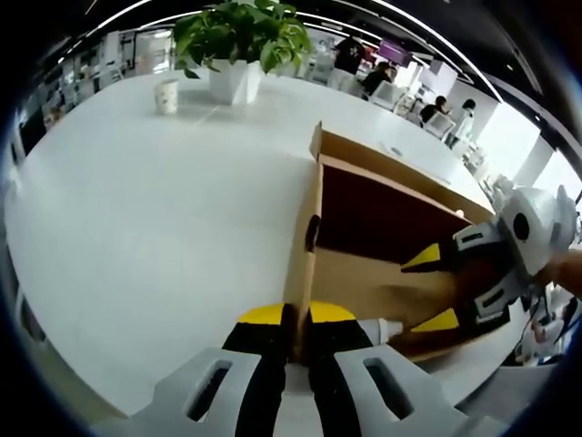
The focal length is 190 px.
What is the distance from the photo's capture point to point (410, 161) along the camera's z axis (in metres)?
0.478

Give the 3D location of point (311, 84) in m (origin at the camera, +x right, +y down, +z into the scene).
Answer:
(0.070, -0.670, 0.797)

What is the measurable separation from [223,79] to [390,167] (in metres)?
0.428

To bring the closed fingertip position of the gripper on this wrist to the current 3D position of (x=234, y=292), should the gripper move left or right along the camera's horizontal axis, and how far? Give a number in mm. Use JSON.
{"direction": "left", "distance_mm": 58}

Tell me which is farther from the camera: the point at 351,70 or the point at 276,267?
the point at 351,70

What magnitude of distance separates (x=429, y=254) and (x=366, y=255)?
0.258 feet

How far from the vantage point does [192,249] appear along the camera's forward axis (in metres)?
0.182

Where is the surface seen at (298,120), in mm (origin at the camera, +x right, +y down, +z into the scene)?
(3, -243, 440)

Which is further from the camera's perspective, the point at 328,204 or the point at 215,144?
the point at 215,144

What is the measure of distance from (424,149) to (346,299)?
2.378 ft

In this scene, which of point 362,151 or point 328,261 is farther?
point 362,151

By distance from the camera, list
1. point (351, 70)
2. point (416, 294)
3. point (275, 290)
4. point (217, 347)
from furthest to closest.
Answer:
point (351, 70), point (416, 294), point (275, 290), point (217, 347)

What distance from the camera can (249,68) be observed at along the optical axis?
1.120 feet

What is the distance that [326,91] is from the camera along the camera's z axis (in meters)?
0.752

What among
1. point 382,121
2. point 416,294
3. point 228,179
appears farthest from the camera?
point 382,121

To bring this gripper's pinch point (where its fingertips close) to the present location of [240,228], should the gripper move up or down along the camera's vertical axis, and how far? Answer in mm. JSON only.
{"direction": "up", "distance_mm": 38}

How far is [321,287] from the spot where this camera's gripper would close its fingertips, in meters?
0.071

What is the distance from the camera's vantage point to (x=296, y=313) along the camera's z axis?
99 mm

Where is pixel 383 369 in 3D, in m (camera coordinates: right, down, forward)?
(0.030, 0.052, 0.046)

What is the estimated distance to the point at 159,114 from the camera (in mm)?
351

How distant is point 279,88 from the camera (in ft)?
2.010

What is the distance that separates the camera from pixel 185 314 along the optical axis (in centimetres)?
14.0

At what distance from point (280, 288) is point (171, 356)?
13.3 centimetres

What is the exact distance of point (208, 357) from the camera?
0.052m

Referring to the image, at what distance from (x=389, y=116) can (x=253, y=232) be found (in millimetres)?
911

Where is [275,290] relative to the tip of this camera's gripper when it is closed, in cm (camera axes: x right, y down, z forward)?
(-1.9, 2.1, 5.4)

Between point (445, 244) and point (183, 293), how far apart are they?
0.278m
